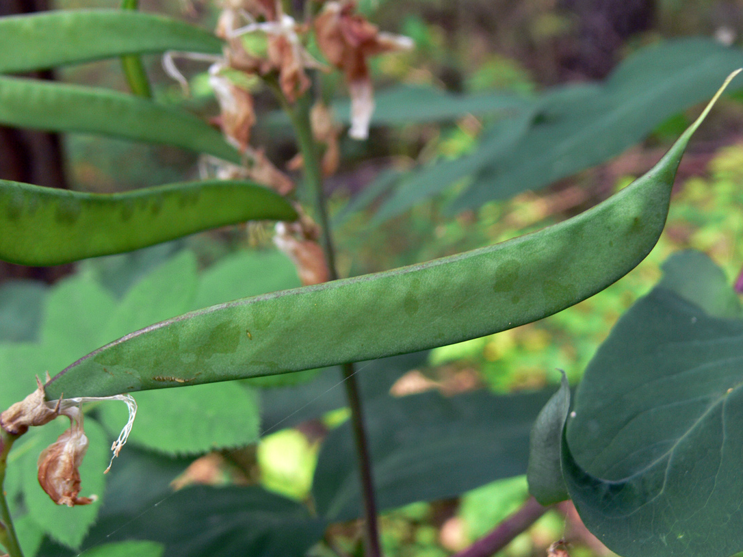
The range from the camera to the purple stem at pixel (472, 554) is 9.9 cm.
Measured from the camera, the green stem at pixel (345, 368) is 9.4 cm away.
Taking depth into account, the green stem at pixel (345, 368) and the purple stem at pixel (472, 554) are 2.8 cm apart.
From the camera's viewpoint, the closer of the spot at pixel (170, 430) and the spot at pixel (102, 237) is the spot at pixel (102, 237).
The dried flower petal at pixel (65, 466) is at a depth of 6.1 cm.
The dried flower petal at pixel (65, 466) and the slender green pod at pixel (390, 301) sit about 2.7 cm from each other.
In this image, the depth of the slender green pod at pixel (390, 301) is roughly 5.9 cm.
